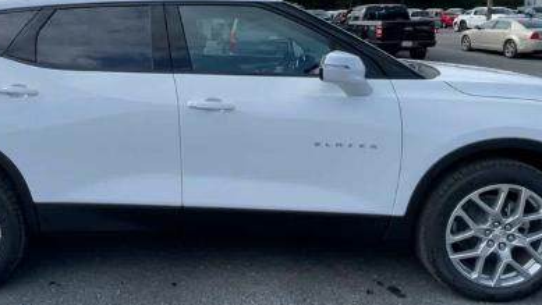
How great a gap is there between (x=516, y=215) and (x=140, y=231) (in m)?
2.14

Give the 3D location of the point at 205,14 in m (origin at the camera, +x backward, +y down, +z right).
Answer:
(-3.21, -0.81, -0.38)

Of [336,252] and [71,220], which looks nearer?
[71,220]

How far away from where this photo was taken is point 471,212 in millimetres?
3297

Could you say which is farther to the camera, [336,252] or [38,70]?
[336,252]

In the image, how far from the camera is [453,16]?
46682mm

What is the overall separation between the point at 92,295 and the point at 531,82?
2.88 meters

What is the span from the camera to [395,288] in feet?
11.2

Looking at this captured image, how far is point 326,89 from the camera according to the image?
10.1 feet

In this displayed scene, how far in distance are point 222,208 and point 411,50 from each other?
16483 millimetres

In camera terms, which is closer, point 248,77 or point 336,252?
point 248,77

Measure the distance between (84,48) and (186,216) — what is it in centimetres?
114

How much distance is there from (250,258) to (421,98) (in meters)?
1.54

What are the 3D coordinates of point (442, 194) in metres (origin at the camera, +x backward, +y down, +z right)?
(-3.17, 0.23, 0.94)

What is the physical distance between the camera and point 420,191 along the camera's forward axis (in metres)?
3.19

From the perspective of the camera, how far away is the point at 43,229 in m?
3.25

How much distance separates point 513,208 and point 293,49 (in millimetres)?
1532

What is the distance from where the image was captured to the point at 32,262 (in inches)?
143

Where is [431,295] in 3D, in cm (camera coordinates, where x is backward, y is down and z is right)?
(-334, 83, 92)

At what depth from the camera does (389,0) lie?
72559mm

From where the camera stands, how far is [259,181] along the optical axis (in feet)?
10.3
